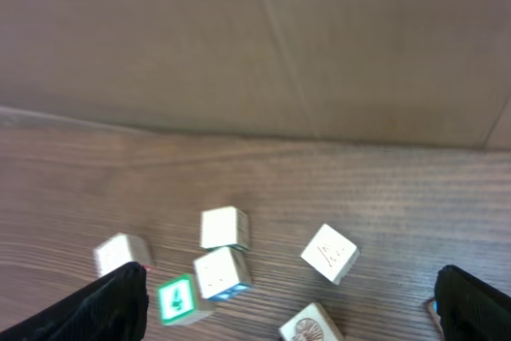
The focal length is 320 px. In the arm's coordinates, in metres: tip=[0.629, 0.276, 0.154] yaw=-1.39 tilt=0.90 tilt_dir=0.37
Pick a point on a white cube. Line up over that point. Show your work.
White cube: at (330, 253)
Spot straight below the gripper: (347, 302)
Offset right in the picture: about -0.008 m
Offset up in the picture: about 0.031 m
Picture right, in the arm's axes = (cos(yaw), sin(yaw)) = (cos(-1.39), sin(-1.39)) = (0.180, -0.984)
Picture up, in the arm's axes = (-sin(yaw), cos(yaw)) = (0.984, 0.180)
Move = offset right * picture right + offset up * picture up = -0.008 * (0.180, -0.984) + 0.031 * (0.984, 0.180) = (0.029, 0.013) m
Target = tip + move = (0.629, 0.276) + (0.029, 0.013) = (0.658, 0.289) m
Length of the move = sqrt(0.029^2 + 0.013^2) = 0.032 m
Lined up to begin with (within 0.02 m)? 0.032 >= 0.02, so no
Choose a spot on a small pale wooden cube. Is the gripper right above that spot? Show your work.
Small pale wooden cube: at (311, 325)
Spot straight below the gripper: (347, 302)
Offset right in the picture: about -0.022 m
Offset up in the picture: about -0.015 m
Picture right, in the arm's axes = (cos(yaw), sin(yaw)) = (cos(-1.39), sin(-1.39)) = (0.180, -0.984)
Picture up, in the arm's axes = (-sin(yaw), cos(yaw)) = (0.984, 0.180)
Move = offset right * picture right + offset up * picture up = -0.022 * (0.180, -0.984) + (-0.015) * (0.984, 0.180) = (-0.019, 0.019) m
Target = tip + move = (0.629, 0.276) + (-0.019, 0.019) = (0.610, 0.295) m
Length of the move = sqrt((-0.019)^2 + 0.019^2) = 0.027 m
Lined up (within 0.02 m)? 0.027 >= 0.02, so no
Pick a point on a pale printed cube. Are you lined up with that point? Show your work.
Pale printed cube: at (123, 249)
Spot straight below the gripper: (347, 302)
Offset right in the picture: about -0.187 m
Offset up in the picture: about 0.040 m
Picture right, in the arm's axes = (cos(yaw), sin(yaw)) = (cos(-1.39), sin(-1.39)) = (0.180, -0.984)
Picture up, in the arm's axes = (-sin(yaw), cos(yaw)) = (0.984, 0.180)
Move = offset right * picture right + offset up * picture up = -0.187 * (0.180, -0.984) + 0.040 * (0.984, 0.180) = (0.006, 0.191) m
Target = tip + move = (0.629, 0.276) + (0.006, 0.191) = (0.635, 0.467) m
Length of the move = sqrt(0.006^2 + 0.191^2) = 0.191 m
Lined up (within 0.02 m)? 0.191 >= 0.02, so no
